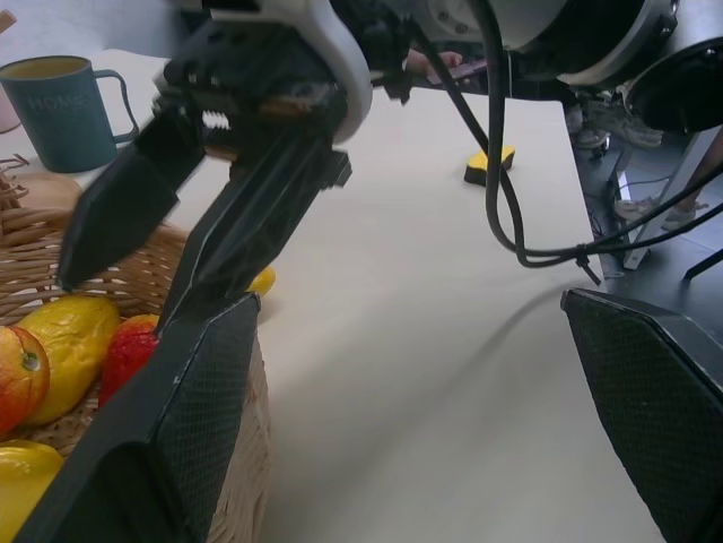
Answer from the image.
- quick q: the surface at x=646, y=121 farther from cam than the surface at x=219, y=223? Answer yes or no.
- Yes
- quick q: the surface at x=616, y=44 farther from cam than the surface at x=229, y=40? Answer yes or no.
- Yes
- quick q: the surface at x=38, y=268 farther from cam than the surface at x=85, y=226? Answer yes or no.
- Yes
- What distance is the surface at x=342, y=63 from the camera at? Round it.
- Approx. 14 centimetres
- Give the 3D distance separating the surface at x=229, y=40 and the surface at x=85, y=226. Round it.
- Approx. 8 centimetres
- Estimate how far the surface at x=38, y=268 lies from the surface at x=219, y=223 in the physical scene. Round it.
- Approx. 18 centimetres
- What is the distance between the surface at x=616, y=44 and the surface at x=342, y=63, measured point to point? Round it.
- Approx. 15 centimetres
